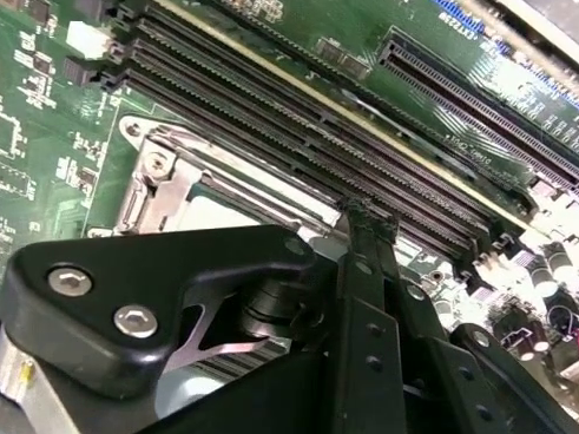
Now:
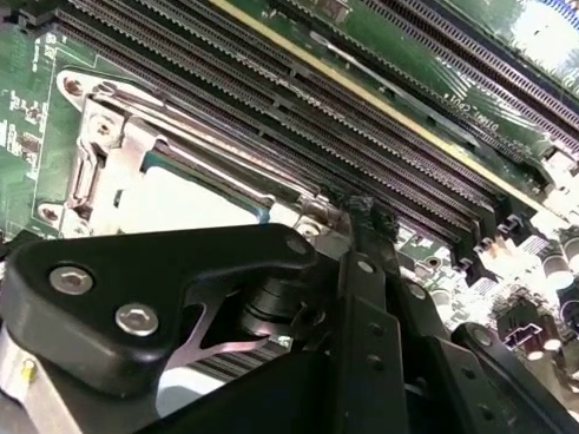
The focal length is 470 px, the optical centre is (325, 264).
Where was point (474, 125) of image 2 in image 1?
[471, 160]
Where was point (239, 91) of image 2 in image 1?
[276, 133]
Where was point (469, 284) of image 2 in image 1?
[469, 294]
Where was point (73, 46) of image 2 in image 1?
[135, 97]
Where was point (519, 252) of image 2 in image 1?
[511, 266]
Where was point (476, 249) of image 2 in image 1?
[475, 263]
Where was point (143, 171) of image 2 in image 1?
[188, 200]
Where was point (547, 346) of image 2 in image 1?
[537, 347]
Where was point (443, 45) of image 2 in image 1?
[446, 98]
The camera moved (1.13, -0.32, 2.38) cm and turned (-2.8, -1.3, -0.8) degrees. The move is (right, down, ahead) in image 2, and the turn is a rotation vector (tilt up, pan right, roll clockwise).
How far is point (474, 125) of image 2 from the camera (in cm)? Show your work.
Same point in image 1: (471, 160)
Lens distortion: small
Corrected for the turn = (471, 160) rotated by (2.8, 1.3, 0.8) degrees = (486, 137)
Shift in x = 486 - 474 = 12 px
Pixels from centre = 486 - 325 = 161 px
Depth = (focal length · move right - pixels from centre · move ahead) / shift = (470 · 1.13 - 161 · 2.38) / 12 = (531.1 - 383.18) / 12 = 147.92 / 12 = 12.3 cm
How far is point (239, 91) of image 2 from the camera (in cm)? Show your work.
Same point in image 1: (276, 133)
Lens distortion: small
Corrected for the turn = (276, 133) rotated by (2.8, 1.3, 0.8) degrees = (288, 108)
Shift in x = 288 - 239 = 49 px
Pixels from centre = 288 - 325 = -37 px
Depth = (focal length · move right - pixels from centre · move ahead) / shift = (470 · 1.13 - (-37) · 2.38) / 49 = (531.1 - (-88.06)) / 49 = 619.16 / 49 = 12.6 cm
